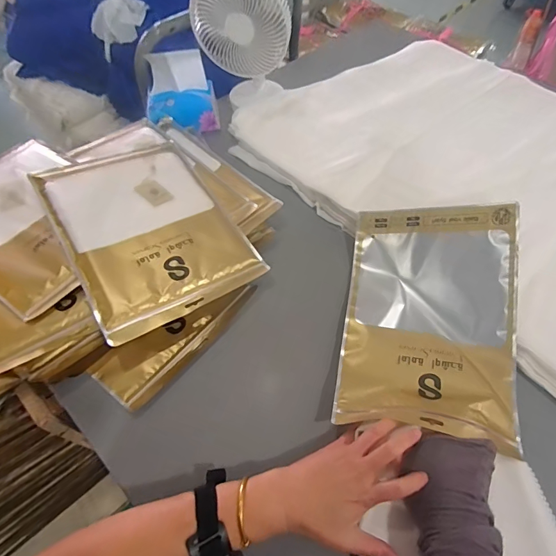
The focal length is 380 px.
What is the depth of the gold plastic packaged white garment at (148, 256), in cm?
62.6
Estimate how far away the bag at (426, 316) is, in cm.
53.1
